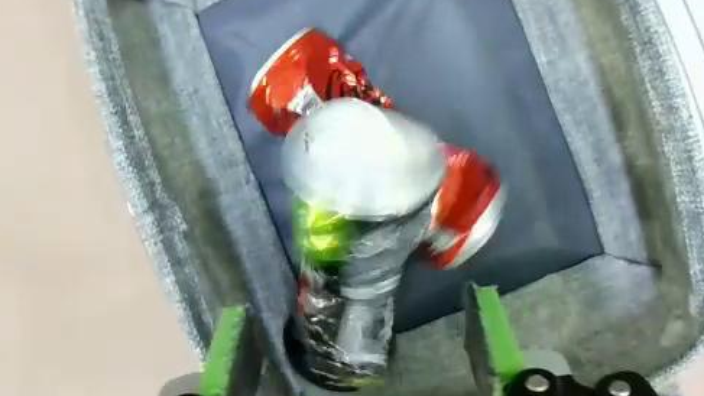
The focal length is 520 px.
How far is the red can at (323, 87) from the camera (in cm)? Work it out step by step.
Actual span ≈ 4.9 cm
Edges: (277, 134), (353, 59)
Span in pixels = √((353 - 277)² + (134 - 59)²) = 107 px
Depth = focal length × actual span / span in pixels = 520 × 4.9 / 107 = 23.8 cm
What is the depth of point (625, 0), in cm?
18.2
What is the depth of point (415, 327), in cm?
27.2
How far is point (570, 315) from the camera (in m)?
0.25
